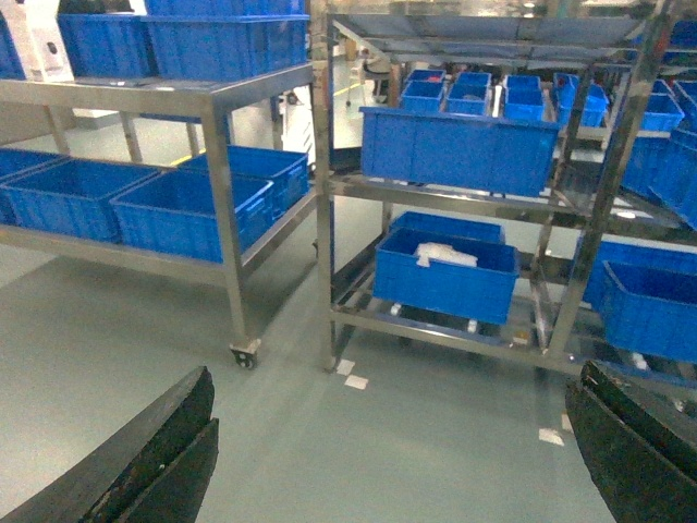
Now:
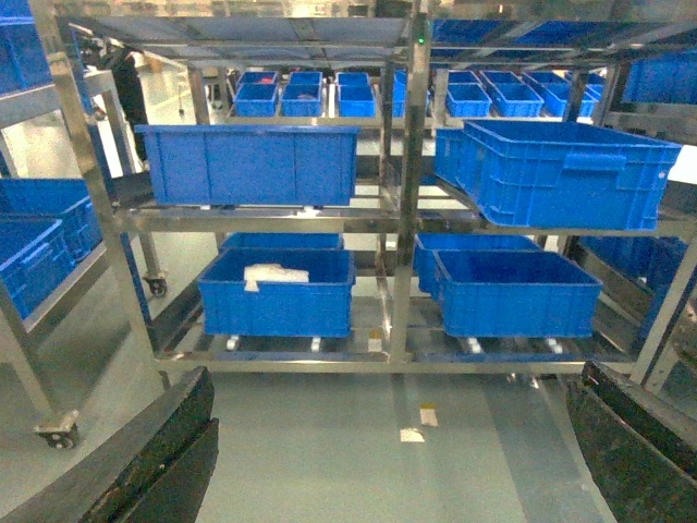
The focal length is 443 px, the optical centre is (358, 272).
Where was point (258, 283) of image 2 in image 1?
[430, 260]
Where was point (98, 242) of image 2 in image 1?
[291, 205]
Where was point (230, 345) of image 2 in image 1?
[393, 311]
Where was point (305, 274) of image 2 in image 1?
[474, 259]
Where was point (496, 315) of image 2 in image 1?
[669, 335]
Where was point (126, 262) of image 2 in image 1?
[329, 219]
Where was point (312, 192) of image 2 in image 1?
[503, 181]
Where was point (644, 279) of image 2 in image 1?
out of view
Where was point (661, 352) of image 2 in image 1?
out of view
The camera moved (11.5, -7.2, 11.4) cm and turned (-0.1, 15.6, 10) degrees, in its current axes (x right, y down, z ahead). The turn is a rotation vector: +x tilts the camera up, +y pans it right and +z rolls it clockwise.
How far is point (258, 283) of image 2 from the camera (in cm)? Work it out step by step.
Same point in image 1: (430, 260)
Lens distortion: small
With the camera's turn undone = (430, 260) rotated by (0.1, -15.6, -10) degrees = (306, 258)
Disparity in x = 306 - 258 = 48 px
Pixels from centre = 306 - 358 = -52 px
Depth = (focal length * move right - pixels from centre * move ahead) / disparity = (443 * 11.5 - (-52) * 11.4) / 48 = (5094.5 - (-592.8)) / 48 = 5687.3 / 48 = 118.5 cm
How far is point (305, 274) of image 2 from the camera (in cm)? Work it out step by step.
Same point in image 1: (474, 259)
Lens distortion: small
With the camera's turn undone = (474, 259) rotated by (0.1, -15.6, -10) degrees = (348, 250)
Disparity in x = 348 - 305 = 43 px
Pixels from centre = 348 - 358 = -10 px
Depth = (focal length * move right - pixels from centre * move ahead) / disparity = (443 * 11.5 - (-10) * 11.4) / 43 = (5094.5 - (-114)) / 43 = 5208.5 / 43 = 121.1 cm
